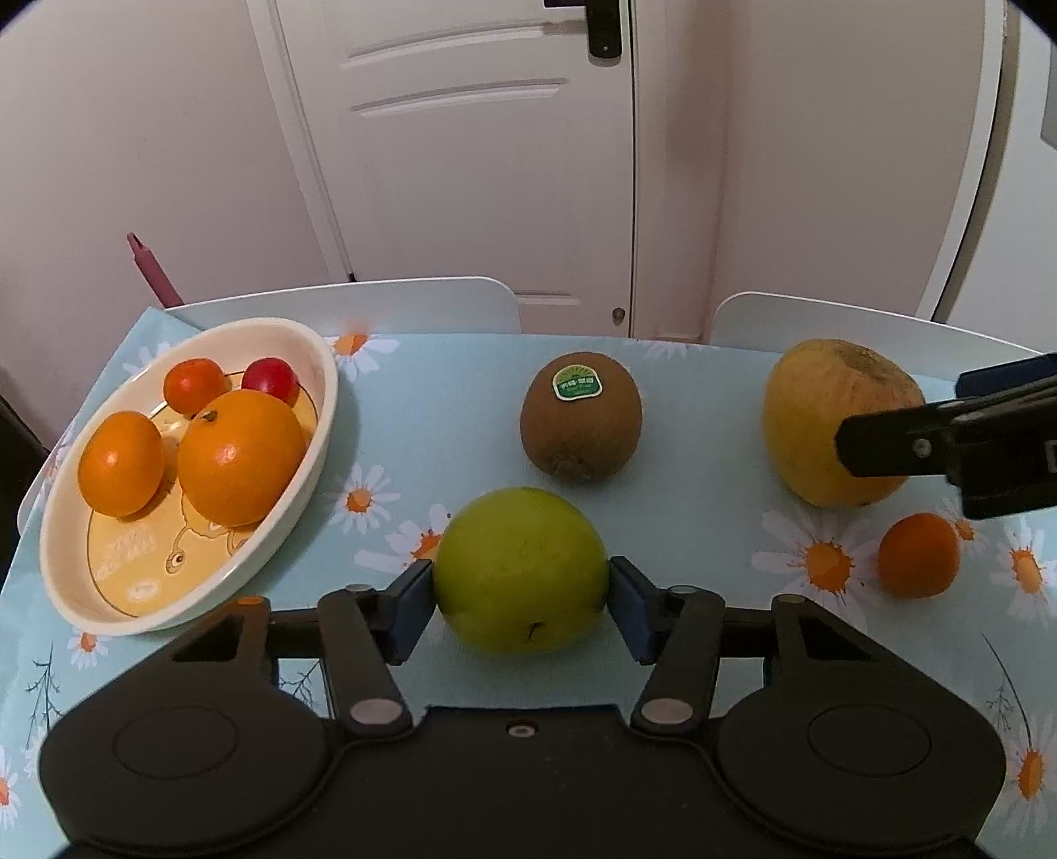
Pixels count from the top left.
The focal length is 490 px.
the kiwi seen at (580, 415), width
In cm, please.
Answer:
roughly 4.9cm
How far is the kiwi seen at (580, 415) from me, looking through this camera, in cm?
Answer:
Roughly 18.5cm from the viewpoint.
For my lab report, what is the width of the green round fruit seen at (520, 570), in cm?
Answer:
My estimate is 4.9cm.
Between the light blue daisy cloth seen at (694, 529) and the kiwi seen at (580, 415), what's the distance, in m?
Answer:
That's roughly 0.065m.
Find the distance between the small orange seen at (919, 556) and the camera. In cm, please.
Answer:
13.7cm.
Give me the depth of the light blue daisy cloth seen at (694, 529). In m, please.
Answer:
Its depth is about 0.188m.
